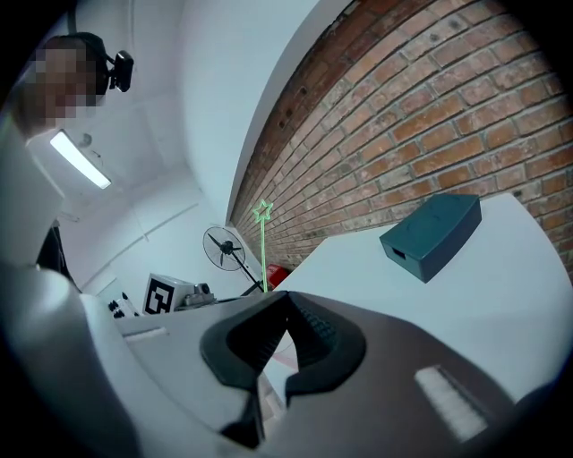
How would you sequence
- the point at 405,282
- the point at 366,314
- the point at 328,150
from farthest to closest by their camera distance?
the point at 328,150
the point at 405,282
the point at 366,314

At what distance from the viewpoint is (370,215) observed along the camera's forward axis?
1.635 ft

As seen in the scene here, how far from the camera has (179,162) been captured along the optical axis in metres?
2.177

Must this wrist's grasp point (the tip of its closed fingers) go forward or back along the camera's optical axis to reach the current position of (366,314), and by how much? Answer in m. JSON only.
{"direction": "back", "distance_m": 0.042}

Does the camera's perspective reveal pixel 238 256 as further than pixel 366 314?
Yes

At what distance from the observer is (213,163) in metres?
1.109

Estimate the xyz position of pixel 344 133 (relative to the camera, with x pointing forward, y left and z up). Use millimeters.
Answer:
(401, -196, 329)

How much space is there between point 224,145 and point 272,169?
385 millimetres

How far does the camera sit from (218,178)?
120.7 cm

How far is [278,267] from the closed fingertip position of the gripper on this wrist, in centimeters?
136.1

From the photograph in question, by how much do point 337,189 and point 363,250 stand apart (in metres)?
0.276

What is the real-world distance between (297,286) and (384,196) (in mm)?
461

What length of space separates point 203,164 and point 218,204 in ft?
2.010

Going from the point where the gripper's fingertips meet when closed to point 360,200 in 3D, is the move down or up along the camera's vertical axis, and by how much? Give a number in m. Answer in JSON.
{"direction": "up", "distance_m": 0.158}

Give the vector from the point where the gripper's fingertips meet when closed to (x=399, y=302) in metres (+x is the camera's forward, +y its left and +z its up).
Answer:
(0.090, -0.221, -0.093)

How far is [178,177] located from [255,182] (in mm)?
2419

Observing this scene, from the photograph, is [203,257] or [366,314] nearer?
[366,314]

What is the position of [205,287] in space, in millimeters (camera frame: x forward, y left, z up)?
(197, 141, -103)

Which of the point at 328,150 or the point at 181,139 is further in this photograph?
the point at 181,139

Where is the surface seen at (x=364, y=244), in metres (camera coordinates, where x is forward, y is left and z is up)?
(0.460, -0.282, -0.065)

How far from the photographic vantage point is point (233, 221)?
2352 millimetres

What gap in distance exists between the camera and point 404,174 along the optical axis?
33.3 cm

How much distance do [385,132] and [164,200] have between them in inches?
127.27

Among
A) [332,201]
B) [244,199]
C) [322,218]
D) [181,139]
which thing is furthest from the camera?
[181,139]

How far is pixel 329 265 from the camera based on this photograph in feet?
1.608

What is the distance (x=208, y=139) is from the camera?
0.920m

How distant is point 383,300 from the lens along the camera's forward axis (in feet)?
0.747
